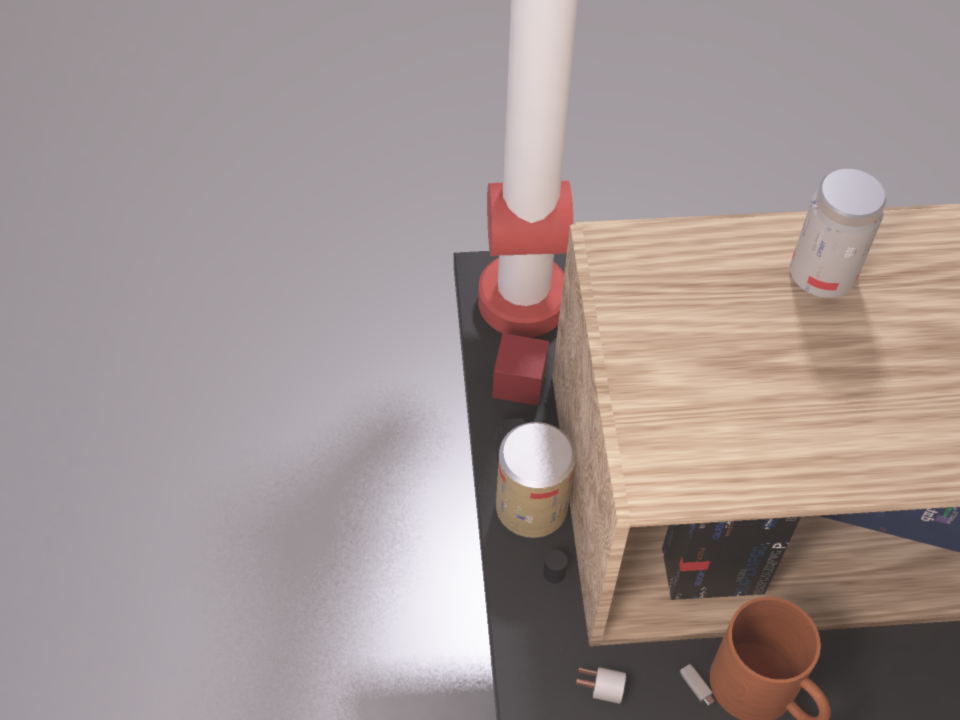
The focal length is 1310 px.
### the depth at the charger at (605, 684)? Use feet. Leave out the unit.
4.0

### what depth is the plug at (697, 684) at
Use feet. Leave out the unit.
4.1

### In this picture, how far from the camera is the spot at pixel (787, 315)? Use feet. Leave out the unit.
3.9

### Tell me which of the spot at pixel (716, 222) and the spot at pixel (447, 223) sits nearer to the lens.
spot at pixel (716, 222)

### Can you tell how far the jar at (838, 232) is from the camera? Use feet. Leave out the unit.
3.7

